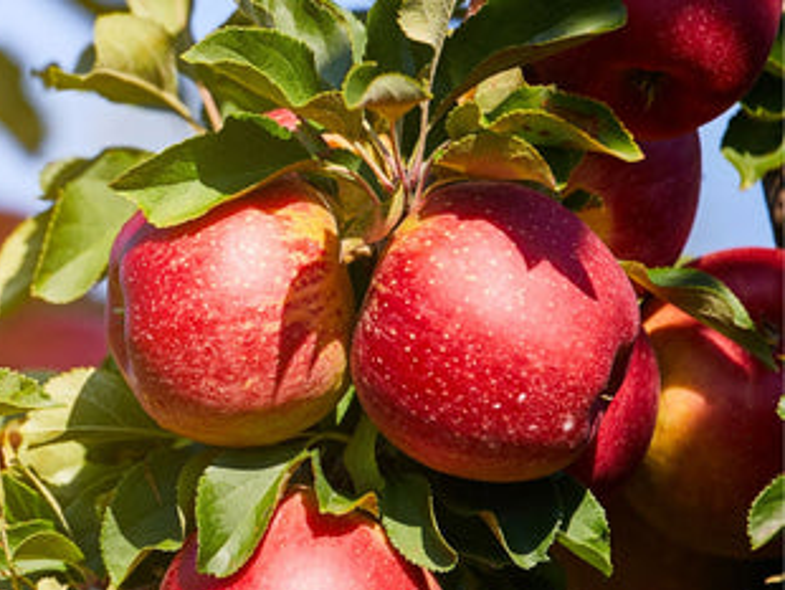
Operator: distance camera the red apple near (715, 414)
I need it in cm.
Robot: Roughly 59.0 cm.
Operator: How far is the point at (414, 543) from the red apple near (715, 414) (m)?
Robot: I get 0.117 m.
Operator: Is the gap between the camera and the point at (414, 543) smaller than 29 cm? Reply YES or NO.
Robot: NO.
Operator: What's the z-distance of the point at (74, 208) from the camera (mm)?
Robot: Roughly 595 mm from the viewpoint.
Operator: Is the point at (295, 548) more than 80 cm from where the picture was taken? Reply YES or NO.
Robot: NO.
